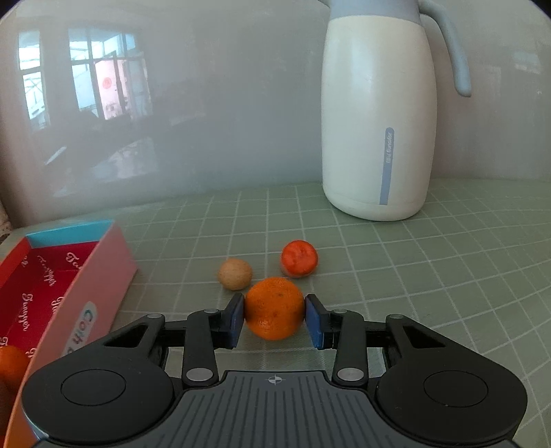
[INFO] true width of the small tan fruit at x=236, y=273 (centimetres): 2.6
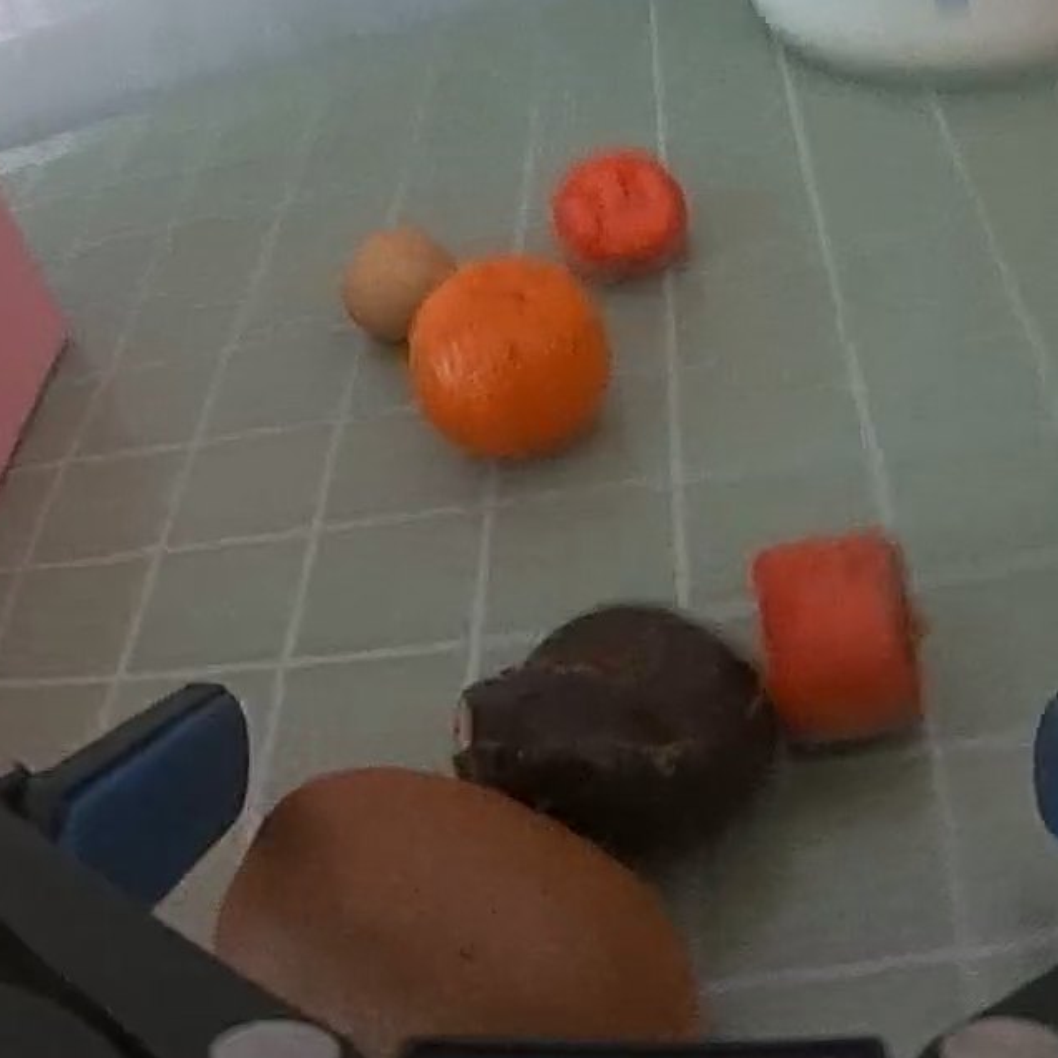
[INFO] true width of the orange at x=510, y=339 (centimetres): 3.8
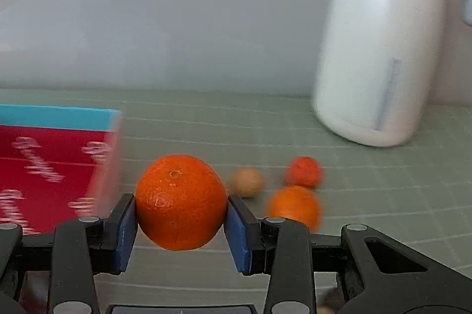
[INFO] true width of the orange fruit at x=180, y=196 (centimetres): 3.1
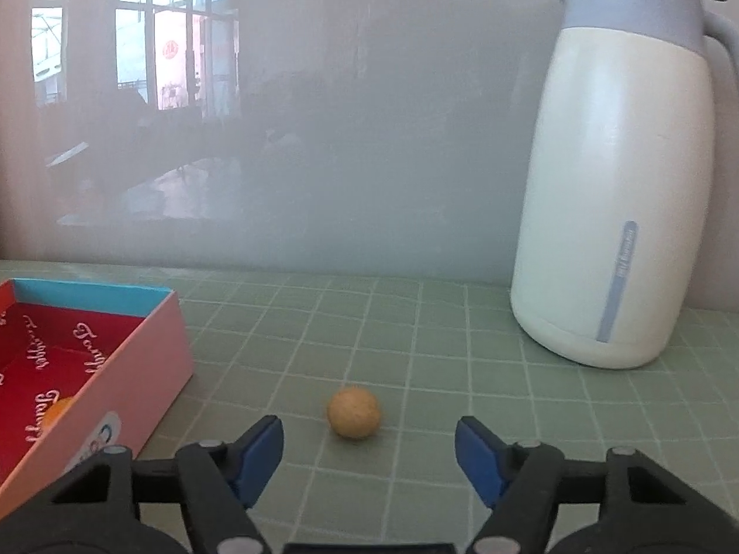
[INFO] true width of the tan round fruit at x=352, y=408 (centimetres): 2.6
